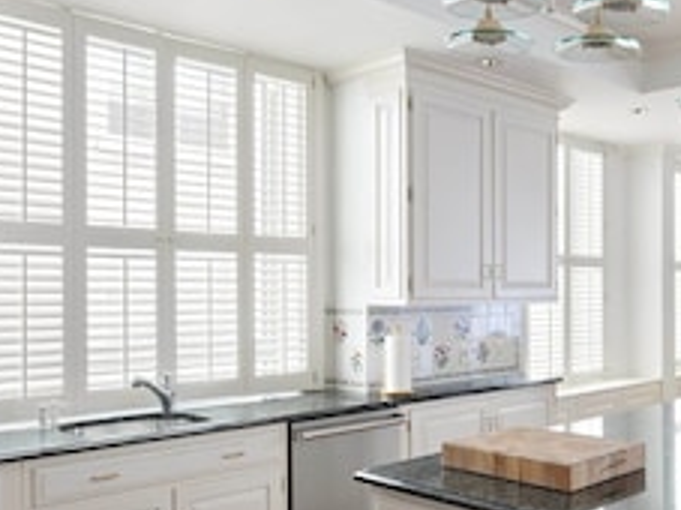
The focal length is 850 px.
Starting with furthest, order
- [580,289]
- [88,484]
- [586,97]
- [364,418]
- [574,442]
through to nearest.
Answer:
1. [580,289]
2. [586,97]
3. [364,418]
4. [88,484]
5. [574,442]

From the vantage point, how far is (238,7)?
3808 mm

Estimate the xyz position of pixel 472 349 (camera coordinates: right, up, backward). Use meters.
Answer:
(0.81, -0.57, -5.08)

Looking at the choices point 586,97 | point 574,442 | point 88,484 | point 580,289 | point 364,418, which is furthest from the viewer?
point 580,289

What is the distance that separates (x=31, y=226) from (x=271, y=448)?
51.7 inches

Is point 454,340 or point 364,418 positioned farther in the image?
point 454,340

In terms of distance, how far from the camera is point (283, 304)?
4620 mm

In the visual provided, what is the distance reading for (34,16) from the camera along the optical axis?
3922mm

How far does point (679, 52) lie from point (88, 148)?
3086 mm

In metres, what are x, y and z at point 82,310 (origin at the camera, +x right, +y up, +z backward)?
(-1.03, -0.25, -3.99)

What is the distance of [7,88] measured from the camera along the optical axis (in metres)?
3.85

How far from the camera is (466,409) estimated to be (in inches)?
177

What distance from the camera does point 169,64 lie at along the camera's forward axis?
14.0ft

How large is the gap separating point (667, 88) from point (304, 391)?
8.73 ft

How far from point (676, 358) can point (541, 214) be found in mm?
2431

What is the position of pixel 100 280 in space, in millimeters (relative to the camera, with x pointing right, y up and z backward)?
(-974, -125, -4046)

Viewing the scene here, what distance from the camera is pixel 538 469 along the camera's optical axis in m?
2.21

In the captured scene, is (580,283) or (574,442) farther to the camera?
(580,283)

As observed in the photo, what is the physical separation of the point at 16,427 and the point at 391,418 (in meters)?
1.54

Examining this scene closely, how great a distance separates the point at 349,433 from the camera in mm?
3990

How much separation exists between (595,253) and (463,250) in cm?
220

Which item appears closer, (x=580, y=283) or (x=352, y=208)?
(x=352, y=208)

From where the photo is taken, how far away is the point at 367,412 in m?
4.04
